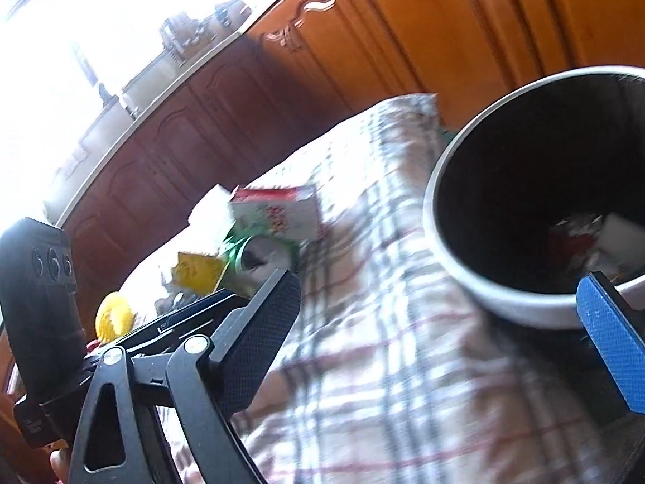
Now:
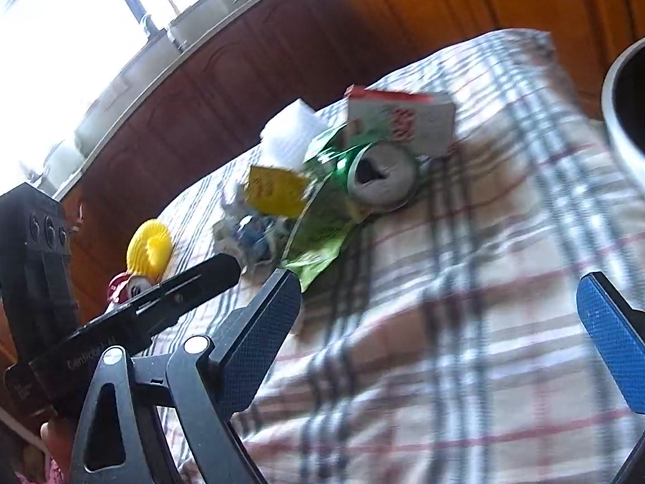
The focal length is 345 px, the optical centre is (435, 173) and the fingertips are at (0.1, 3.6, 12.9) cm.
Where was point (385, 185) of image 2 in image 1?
[267, 269]
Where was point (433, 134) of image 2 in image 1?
[304, 223]
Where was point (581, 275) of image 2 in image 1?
[389, 348]
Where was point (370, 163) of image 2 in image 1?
[252, 253]
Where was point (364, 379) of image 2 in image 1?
[255, 422]
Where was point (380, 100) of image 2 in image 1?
[257, 199]
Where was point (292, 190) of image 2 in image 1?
[211, 270]
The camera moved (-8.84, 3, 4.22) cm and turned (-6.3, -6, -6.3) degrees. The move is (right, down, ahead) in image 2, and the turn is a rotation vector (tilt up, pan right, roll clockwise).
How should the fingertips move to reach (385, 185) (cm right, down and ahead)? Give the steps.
In image 1: (267, 269)
Lens distortion: too large to triangulate
Depth ≈ 24.4 cm
Right of the camera = (x - centre x) × depth / focal length = (385 - 435) × 24.4 / 345 = -3.5 cm
Down from the camera = (y - centre y) × depth / focal length = (185 - 173) × 24.4 / 345 = 0.8 cm
Offset = (right, down, depth) - fingertips = (-3.5, 0.8, 24.4) - (0.1, 3.6, 12.9) = (-3.6, -2.8, 11.5) cm
If I closed now, would that point be between the fingertips? no
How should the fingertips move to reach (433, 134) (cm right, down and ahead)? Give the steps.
In image 1: (304, 223)
Lens distortion: too large to triangulate
Depth ≈ 26.2 cm
Right of the camera = (x - centre x) × depth / focal length = (433 - 435) × 26.2 / 345 = -0.2 cm
Down from the camera = (y - centre y) × depth / focal length = (134 - 173) × 26.2 / 345 = -3.0 cm
Offset = (right, down, depth) - fingertips = (-0.2, -3.0, 26.2) - (0.1, 3.6, 12.9) = (-0.3, -6.6, 13.3) cm
If I closed now, would that point be between the fingertips? no
